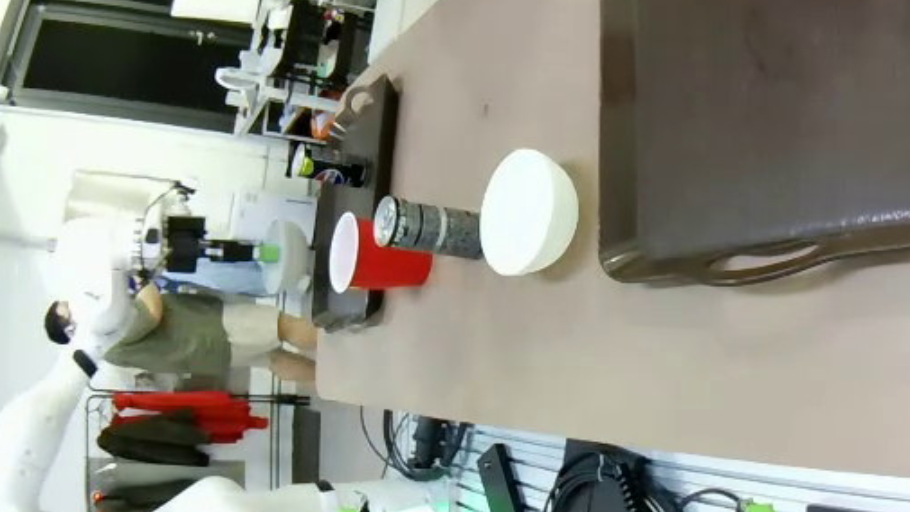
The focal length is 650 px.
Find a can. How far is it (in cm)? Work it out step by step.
Pixel: (426, 226)
Edge pixels: (427, 249), (433, 206)
Size in the image = sqrt((433 - 427)^2 + (249 - 206)^2) = 43 px
Physical size ≈ 4.4 cm
Depth = focal length * physical size / size in the image = 650 * 4.4 / 43 = 66.5 cm
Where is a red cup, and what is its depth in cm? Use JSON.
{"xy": [381, 264], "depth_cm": 76.1}
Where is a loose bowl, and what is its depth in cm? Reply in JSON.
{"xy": [528, 210], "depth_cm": 54.9}
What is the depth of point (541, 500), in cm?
83.8
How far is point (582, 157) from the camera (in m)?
0.573
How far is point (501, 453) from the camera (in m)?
0.905
